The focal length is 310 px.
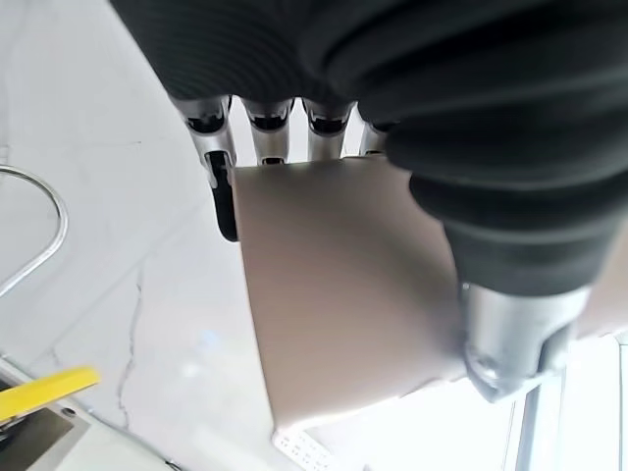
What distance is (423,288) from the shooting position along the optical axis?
95mm

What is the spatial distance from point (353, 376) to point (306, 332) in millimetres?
20

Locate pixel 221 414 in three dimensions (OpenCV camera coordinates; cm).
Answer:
(-25.0, 41.8, 79.4)

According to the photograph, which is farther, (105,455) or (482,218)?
(105,455)

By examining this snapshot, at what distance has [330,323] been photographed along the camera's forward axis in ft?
0.292

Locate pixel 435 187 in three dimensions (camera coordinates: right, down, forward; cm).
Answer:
(2.5, -1.4, 6.6)

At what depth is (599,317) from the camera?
0.342 feet

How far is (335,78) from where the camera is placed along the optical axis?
0.208 feet

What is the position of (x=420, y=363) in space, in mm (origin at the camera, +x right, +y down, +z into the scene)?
(31, 34, 93)

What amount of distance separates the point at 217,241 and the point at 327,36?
90.4cm

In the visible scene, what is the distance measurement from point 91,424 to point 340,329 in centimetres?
78.6

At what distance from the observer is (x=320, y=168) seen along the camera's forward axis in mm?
109

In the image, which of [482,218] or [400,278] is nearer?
[482,218]

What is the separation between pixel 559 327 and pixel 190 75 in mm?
109

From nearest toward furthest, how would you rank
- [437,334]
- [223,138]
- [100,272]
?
[437,334]
[223,138]
[100,272]

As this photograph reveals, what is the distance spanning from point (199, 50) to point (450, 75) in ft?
0.168

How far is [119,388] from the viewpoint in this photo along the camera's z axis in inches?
28.09

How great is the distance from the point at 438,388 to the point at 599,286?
6.6 cm

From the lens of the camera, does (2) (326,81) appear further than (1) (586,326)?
No

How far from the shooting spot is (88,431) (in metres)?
0.579

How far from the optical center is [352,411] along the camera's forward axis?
0.319 feet

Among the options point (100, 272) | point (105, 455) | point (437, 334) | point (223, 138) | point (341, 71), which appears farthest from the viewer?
point (100, 272)

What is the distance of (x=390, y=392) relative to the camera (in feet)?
0.314
